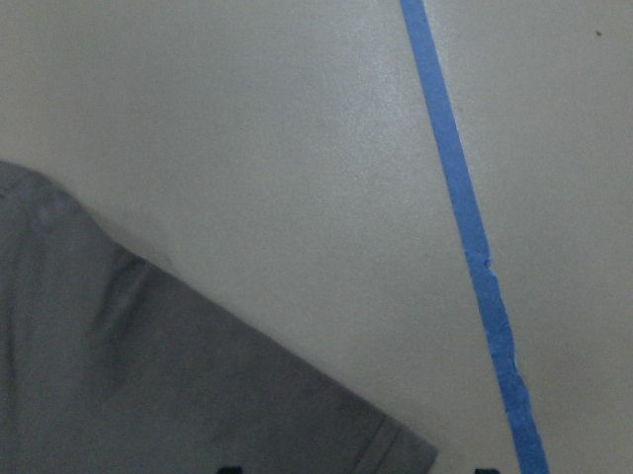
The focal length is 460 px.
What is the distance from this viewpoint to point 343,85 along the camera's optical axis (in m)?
0.210

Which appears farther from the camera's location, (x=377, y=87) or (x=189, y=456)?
(x=377, y=87)

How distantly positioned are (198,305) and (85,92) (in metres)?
0.121

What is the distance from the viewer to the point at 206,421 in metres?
0.183

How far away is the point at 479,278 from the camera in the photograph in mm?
185

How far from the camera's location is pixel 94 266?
7.89 inches

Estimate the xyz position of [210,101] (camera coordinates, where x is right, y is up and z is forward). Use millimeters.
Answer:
(-51, 63, 215)

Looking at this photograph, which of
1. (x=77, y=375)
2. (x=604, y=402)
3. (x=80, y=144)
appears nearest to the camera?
(x=604, y=402)

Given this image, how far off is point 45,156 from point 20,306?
0.233 ft

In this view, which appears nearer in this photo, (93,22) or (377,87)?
(377,87)

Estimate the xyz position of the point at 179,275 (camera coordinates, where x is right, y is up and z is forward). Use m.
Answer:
(-0.060, -0.017, 0.198)

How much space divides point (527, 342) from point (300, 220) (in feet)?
0.339

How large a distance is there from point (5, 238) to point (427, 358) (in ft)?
0.632

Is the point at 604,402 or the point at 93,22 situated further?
the point at 93,22

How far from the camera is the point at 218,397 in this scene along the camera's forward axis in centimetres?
18.5

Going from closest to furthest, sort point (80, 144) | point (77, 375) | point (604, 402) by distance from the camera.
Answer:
point (604, 402) → point (77, 375) → point (80, 144)

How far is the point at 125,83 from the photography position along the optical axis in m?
0.222

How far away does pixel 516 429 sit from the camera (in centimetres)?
17.1

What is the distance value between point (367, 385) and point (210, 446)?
67 mm

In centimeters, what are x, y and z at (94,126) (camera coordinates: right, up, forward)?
(-10.6, 5.2, 21.8)

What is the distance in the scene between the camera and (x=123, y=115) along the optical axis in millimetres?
218

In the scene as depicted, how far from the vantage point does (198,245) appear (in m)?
0.200

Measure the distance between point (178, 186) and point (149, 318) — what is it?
0.060m
